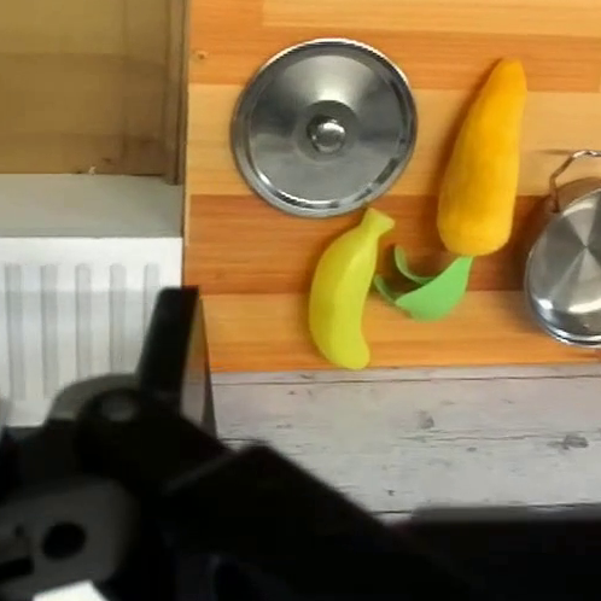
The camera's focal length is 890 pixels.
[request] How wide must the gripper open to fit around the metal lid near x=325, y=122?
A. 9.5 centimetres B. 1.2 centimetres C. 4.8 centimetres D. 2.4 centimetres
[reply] A.
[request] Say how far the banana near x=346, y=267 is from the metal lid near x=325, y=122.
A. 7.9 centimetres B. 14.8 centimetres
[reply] A.
